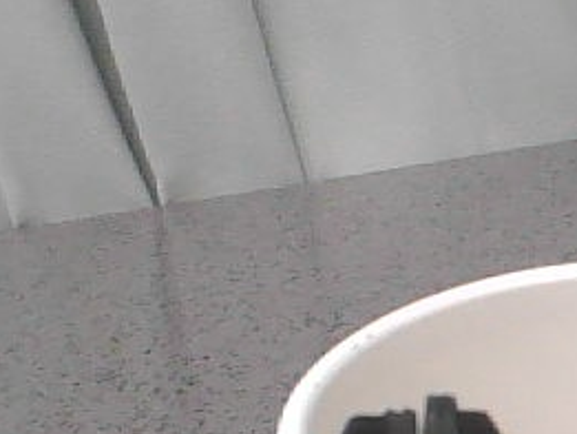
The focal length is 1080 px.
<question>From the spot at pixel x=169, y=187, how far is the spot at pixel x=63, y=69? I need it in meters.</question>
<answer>0.088m</answer>
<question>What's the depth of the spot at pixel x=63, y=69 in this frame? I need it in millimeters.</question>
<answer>631mm</answer>
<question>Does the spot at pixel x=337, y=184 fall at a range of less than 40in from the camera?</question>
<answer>yes</answer>
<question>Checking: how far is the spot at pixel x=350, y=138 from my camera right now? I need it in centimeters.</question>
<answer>64.2cm</answer>
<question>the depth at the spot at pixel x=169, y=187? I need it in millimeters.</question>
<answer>655mm</answer>
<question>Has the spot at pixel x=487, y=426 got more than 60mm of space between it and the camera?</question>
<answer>yes</answer>
